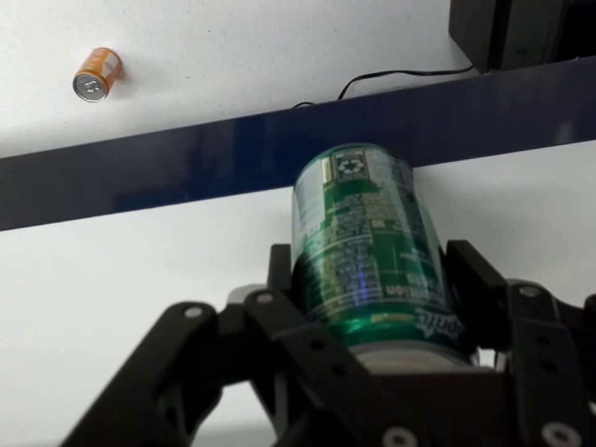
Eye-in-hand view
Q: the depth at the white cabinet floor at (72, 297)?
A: 250 millimetres, roughly.
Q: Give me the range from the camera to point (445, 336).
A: That's 122 millimetres.
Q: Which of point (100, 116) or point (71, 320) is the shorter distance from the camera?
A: Point (71, 320), I think.
